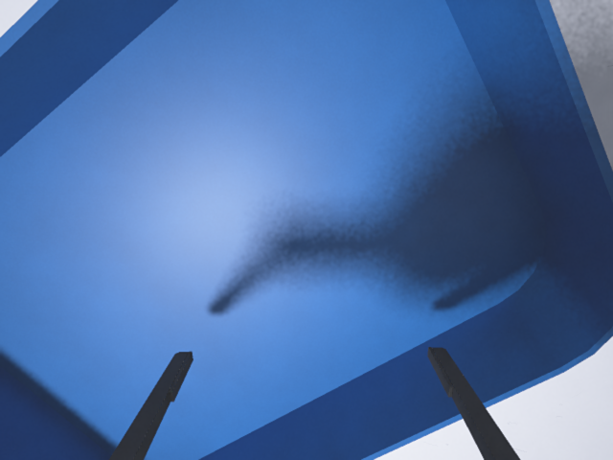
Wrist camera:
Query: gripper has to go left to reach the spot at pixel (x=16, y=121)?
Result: Yes.
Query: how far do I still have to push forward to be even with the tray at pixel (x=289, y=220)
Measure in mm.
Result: 24 millimeters in the pointing direction.
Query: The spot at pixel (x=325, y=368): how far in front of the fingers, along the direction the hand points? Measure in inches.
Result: Roughly 1.0 inches ahead of the tips.
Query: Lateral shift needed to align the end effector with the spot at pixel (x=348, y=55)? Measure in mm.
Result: My estimate is 15 millimeters right.
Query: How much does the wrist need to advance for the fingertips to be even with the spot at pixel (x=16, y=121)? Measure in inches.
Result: The spot at pixel (x=16, y=121) is 0.4 inches ahead.
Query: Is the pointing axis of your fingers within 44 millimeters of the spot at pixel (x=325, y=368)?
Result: Yes.
